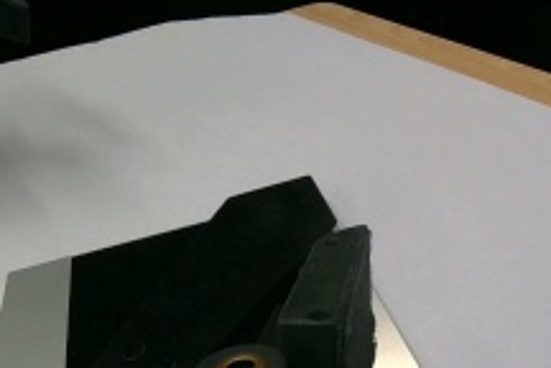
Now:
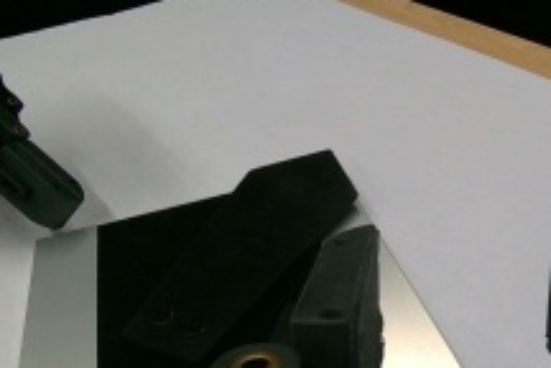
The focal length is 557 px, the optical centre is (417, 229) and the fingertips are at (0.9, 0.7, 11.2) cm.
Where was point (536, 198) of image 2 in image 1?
[520, 221]
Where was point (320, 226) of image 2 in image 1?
[297, 254]
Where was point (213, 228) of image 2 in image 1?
[189, 258]
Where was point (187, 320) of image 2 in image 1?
[158, 355]
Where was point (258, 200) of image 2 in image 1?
[236, 228]
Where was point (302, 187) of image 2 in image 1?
[280, 215]
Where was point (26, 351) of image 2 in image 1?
out of view
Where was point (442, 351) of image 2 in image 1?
out of view
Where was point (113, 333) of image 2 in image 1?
out of view
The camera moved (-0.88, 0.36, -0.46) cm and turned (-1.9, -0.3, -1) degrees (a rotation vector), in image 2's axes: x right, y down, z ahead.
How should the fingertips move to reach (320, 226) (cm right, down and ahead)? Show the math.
Match in image 1: (297, 254)
Lens distortion: small
With the camera's turn undone = (297, 254) rotated by (1.9, 0.3, 1) degrees = (300, 233)
Disparity in x = 300 − 320 = -20 px
Pixels from centre = 300 − 417 = -117 px
Depth = (focal length × move right − pixels from centre × move ahead) ÷ disparity = (557 × (-0.88) − (-117) × (-0.46)) ÷ (-20) = (-490.16 − 53.82) ÷ (-20) = -543.98 ÷ (-20) = 27.2 cm
Right of the camera = (x − centre x) × depth ÷ focal length = (320 − 417) × 27.2 ÷ 557 = -4.7 cm
Down from the camera = (y − centre y) × depth ÷ focal length = (226 − 229) × 27.2 ÷ 557 = -0.1 cm
Offset = (right, down, depth) − fingertips = (-4.7, -0.1, 27.2) − (0.9, 0.7, 11.2) = (-5.6, -0.8, 16.0) cm
Between the fingers? no
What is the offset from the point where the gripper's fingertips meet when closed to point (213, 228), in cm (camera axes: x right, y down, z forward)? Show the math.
Match in image 1: (189, 258)
Lens distortion: small
With the camera's turn undone = (189, 258) rotated by (1.9, 0.3, 1) degrees = (192, 236)
Disparity in x = 192 − 213 = -21 px
Pixels from centre = 192 − 417 = -225 px
Depth = (focal length × move right − pixels from centre × move ahead) ÷ disparity = (557 × (-0.88) − (-225) × (-0.46)) ÷ (-21) = (-490.16 − 103.5) ÷ (-21) = -593.66 ÷ (-21) = 28.3 cm
Right of the camera = (x − centre x) × depth ÷ focal length = (213 − 417) × 28.3 ÷ 557 = -10.4 cm
Down from the camera = (y − centre y) × depth ÷ focal length = (228 − 229) × 28.3 ÷ 557 = -0.1 cm
Offset = (right, down, depth) − fingertips = (-10.4, -0.1, 28.3) − (0.9, 0.7, 11.2) = (-11.3, -0.8, 17.1) cm
Between the fingers? no
